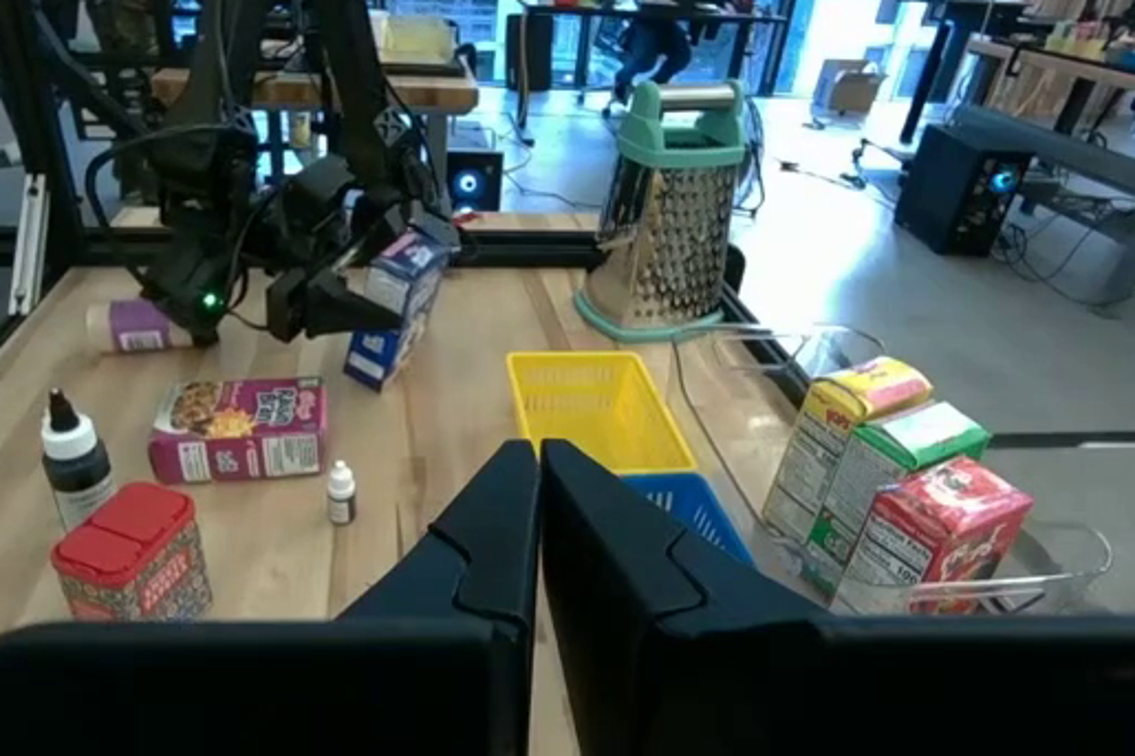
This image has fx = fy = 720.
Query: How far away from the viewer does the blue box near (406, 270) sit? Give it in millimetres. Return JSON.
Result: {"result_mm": 575}
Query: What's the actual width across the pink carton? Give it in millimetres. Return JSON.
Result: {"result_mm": 76}
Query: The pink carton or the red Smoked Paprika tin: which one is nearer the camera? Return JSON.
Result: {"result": "red Smoked Paprika tin"}
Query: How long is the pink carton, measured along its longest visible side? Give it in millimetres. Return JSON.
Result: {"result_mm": 122}
